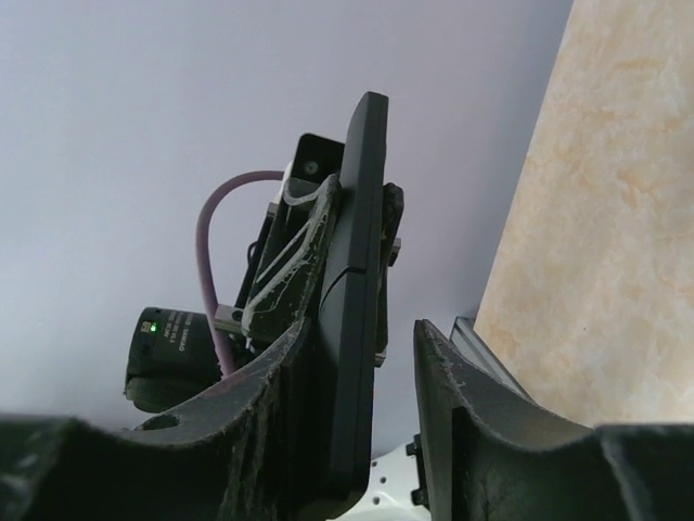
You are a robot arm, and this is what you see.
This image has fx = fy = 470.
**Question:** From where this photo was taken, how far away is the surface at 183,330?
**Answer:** ~0.278 meters

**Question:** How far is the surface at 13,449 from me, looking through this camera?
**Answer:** ~0.034 meters

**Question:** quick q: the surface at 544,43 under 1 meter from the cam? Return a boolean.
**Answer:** true

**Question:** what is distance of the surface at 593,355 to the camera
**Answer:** ~0.450 meters

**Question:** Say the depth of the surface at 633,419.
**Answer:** ~0.391 meters

